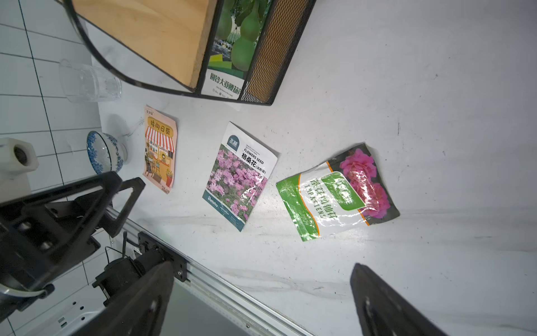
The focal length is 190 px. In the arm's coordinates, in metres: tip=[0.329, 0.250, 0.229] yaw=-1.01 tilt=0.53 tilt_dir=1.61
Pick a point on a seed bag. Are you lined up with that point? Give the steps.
Seed bag: pixel (336, 197)
Where the gripper would land: (327, 177)
Gap right in the image ≈ 0.014 m
Gap up in the image ≈ -0.027 m
Image right, in the arm's axes = (cos(yaw), sin(yaw)) = (cos(-1.01), sin(-1.01)) = (0.532, -0.847)
Image up, in the arm's axes = (-sin(yaw), cos(yaw)) = (0.847, 0.532)
Move = gap right · image right + gap up · image up = 0.014 · (0.532, -0.847) + (-0.027) · (0.847, 0.532) = (-0.015, -0.026) m
New position = tip + move = (0.329, 0.250) + (-0.015, -0.026) = (0.314, 0.224) m
Distance to move = √((-0.015)² + (-0.026)²) = 0.030 m
Lined up (within 0.02 m)? 0.030 ≥ 0.02, so no
